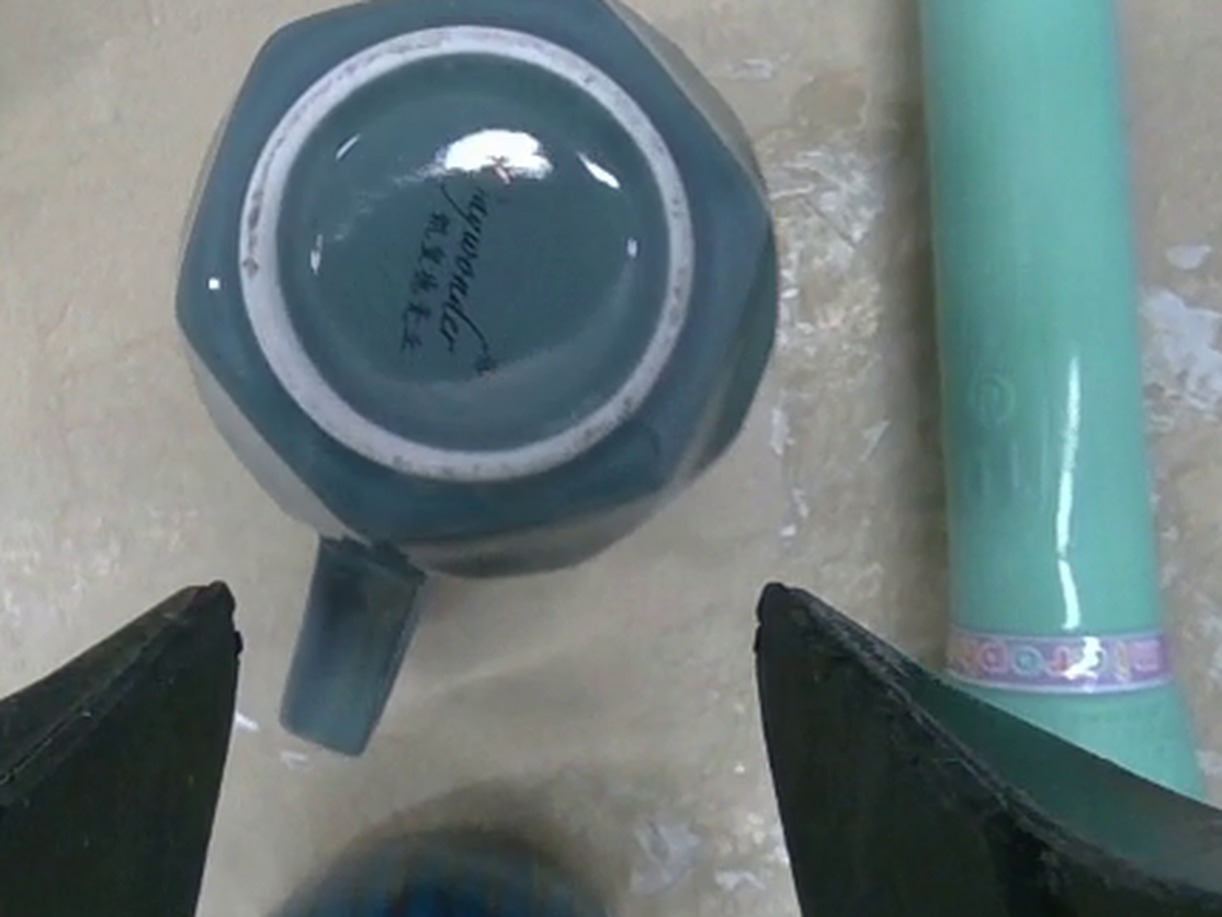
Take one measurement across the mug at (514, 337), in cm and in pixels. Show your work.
Physical size: about 6.2 cm
Endpoints: (211, 415), (776, 270)
Apparent size = sqrt((776 - 211)^2 + (415 - 270)^2) = 583 px
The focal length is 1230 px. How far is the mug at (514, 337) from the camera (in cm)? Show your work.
Distance = focal length * physical size / apparent size = 1230 * 6.2 / 583 = 13.1 cm
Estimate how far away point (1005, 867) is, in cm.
7.7
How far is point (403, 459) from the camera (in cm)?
12.7
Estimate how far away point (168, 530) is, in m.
0.241
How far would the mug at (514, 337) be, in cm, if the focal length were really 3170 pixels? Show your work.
Distance = focal length * physical size / apparent size = 3170 * 6.2 / 583 = 33.7 cm
